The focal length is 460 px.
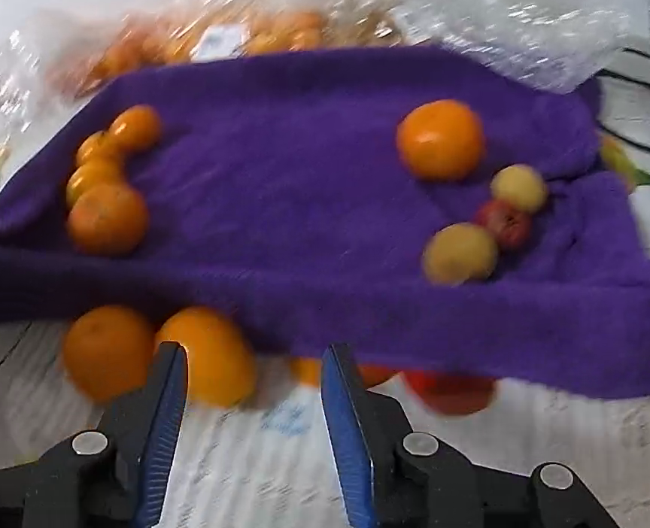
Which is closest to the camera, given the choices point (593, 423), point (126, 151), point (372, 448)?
point (372, 448)

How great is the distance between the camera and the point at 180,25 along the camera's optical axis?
39.8cm

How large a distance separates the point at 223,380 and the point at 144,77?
0.27 meters

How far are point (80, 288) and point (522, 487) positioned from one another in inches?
7.05

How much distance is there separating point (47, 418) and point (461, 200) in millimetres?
214

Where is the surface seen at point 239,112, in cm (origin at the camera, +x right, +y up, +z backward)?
(-5.9, 10.8, -31.3)

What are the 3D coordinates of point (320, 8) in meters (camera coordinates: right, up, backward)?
(0.003, 0.223, -0.365)

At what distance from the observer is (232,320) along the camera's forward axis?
16.8 centimetres

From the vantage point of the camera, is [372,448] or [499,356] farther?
[499,356]

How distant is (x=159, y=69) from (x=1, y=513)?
0.34 metres

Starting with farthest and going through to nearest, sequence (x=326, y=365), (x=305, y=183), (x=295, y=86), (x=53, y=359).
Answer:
(x=295, y=86), (x=305, y=183), (x=53, y=359), (x=326, y=365)

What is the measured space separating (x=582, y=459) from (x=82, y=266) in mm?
207

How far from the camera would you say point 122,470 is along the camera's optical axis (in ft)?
0.23

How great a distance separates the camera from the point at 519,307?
0.14m

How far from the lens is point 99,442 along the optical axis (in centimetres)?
7.3

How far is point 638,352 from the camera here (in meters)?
0.13

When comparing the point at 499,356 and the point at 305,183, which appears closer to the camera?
the point at 499,356

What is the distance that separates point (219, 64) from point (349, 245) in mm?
192

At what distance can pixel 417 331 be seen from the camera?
0.508ft

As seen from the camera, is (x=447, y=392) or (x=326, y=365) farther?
(x=447, y=392)

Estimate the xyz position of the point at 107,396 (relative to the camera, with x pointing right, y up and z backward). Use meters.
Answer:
(-0.082, -0.052, -0.159)

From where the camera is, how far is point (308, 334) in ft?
0.55

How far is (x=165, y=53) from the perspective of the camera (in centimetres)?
40.8
